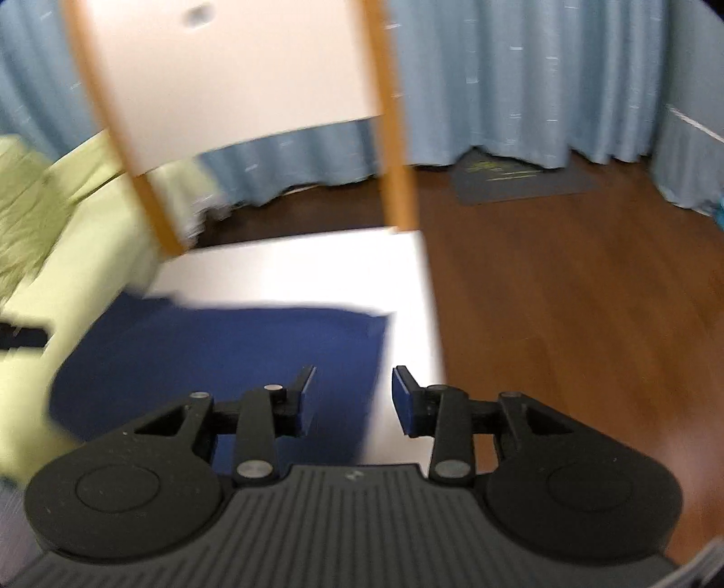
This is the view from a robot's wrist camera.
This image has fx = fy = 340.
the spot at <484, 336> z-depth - 735 mm.
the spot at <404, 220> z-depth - 373 mm.
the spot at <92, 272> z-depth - 519 mm.
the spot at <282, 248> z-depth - 379 mm.
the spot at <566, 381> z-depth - 625 mm.
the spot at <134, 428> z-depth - 66 mm.
